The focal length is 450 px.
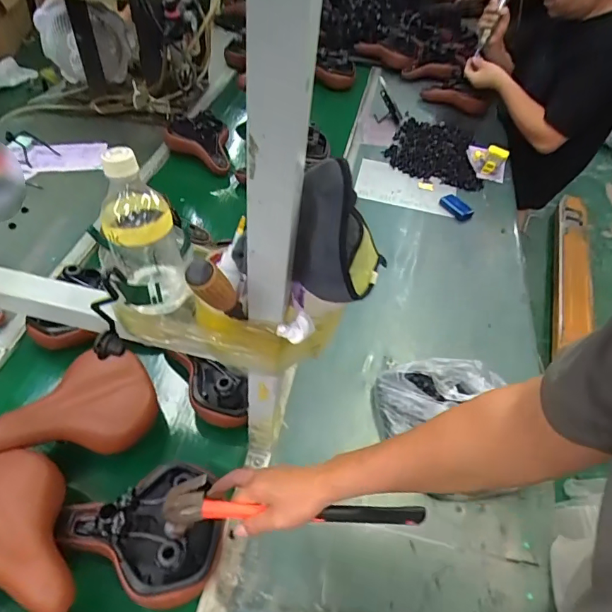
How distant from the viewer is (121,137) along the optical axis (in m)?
1.610

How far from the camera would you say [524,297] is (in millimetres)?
1088

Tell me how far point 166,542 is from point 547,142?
1541mm

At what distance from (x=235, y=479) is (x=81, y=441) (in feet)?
0.947

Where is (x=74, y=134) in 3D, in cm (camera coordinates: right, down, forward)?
(-82.1, -60.8, 160.8)

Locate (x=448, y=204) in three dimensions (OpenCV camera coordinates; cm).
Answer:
(41.1, -29.3, 130.9)

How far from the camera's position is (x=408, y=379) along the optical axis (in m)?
0.849

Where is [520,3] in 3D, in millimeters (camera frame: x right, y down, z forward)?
(560, -789, 1185)

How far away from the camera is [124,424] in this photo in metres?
0.740

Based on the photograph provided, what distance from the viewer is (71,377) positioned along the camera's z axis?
0.766 m

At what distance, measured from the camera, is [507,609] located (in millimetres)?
666

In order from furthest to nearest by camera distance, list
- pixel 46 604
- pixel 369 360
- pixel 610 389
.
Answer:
pixel 369 360 > pixel 46 604 > pixel 610 389

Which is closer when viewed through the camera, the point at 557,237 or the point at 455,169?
the point at 455,169

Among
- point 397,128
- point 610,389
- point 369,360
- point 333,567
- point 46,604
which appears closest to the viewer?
point 610,389

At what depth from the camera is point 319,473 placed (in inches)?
21.62

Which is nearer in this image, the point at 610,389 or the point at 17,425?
the point at 610,389

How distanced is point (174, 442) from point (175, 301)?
429mm

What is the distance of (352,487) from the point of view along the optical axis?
1.767 feet

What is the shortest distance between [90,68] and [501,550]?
1.722 metres

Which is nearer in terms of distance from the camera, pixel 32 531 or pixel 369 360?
pixel 32 531

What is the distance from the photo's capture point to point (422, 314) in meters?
1.043

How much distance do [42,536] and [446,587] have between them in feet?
1.915

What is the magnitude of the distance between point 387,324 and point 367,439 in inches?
11.24
